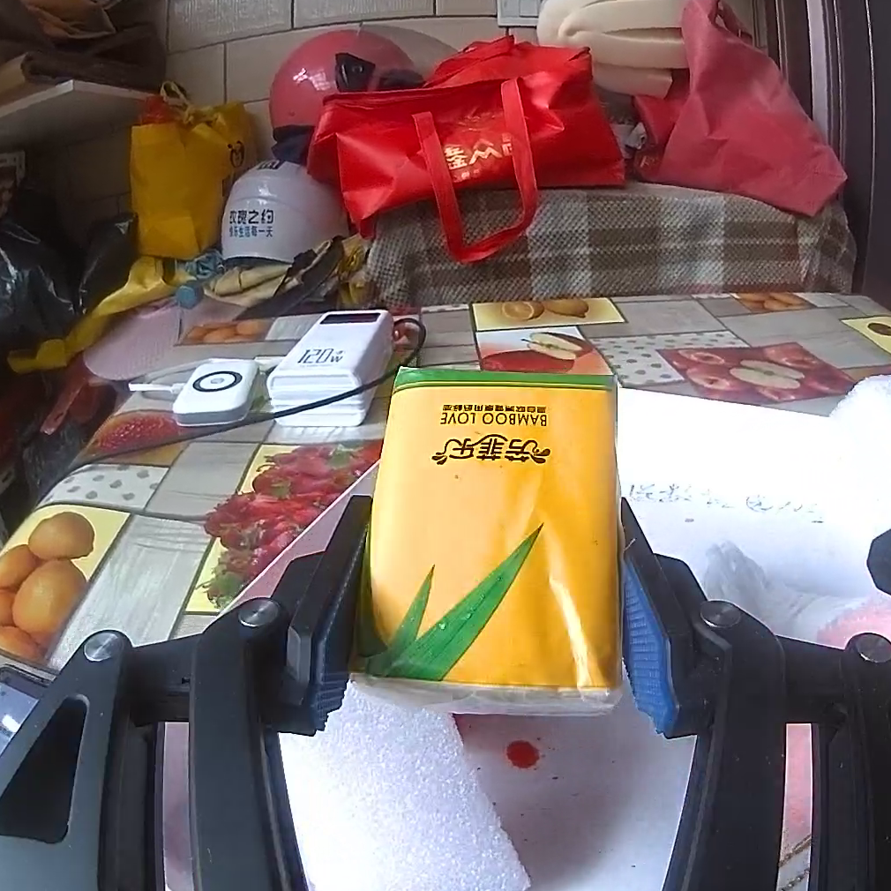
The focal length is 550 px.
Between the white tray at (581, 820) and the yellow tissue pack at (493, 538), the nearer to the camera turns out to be the yellow tissue pack.
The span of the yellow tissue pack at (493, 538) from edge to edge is 0.047 m.
